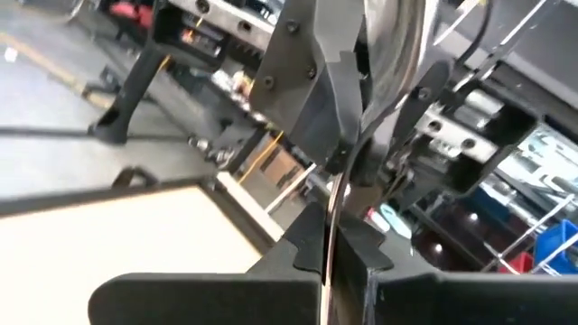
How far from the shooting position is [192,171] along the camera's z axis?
2655 mm

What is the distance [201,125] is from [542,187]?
376.8cm

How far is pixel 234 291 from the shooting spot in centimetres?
3.5

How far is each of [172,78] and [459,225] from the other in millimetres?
4141

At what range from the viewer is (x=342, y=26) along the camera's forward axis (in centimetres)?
11.3

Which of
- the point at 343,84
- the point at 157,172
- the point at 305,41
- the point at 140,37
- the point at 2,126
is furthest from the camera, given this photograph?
the point at 140,37

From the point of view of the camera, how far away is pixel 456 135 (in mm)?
153

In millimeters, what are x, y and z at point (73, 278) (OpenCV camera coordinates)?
(-296, 154, 392)

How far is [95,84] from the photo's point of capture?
106.66 inches

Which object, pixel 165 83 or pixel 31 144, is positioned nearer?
pixel 31 144

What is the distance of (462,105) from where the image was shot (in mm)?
153

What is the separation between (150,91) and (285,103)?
12.305 ft

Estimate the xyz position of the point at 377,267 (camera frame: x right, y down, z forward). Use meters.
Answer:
(0.018, 0.021, 0.060)

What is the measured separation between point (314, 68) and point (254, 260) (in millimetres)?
636

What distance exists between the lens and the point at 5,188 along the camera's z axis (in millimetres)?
1383

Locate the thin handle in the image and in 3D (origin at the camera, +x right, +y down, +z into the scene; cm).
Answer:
[331, 229], at (1.2, 1.9, 8.7)

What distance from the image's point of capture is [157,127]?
9.457ft

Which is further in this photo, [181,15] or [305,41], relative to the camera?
[181,15]
